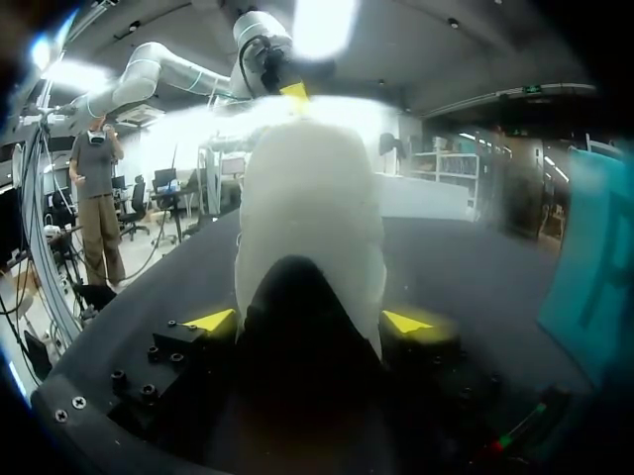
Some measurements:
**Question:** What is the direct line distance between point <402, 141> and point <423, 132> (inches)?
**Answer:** About 25.1 in apart.

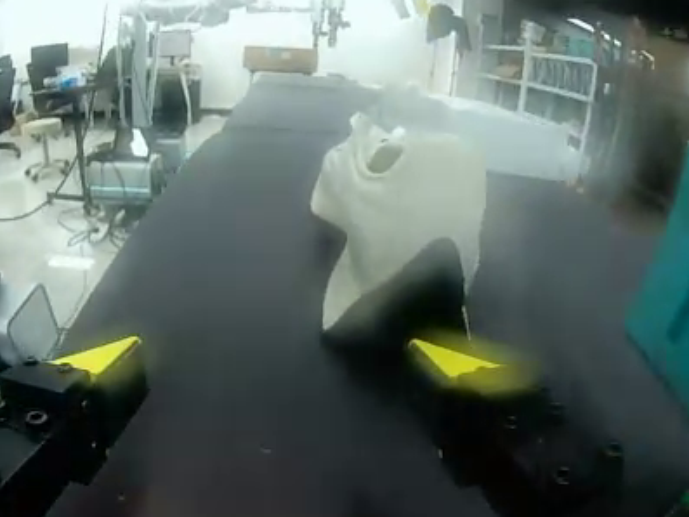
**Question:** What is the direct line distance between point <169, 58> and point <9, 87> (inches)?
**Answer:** About 84.0 in apart.

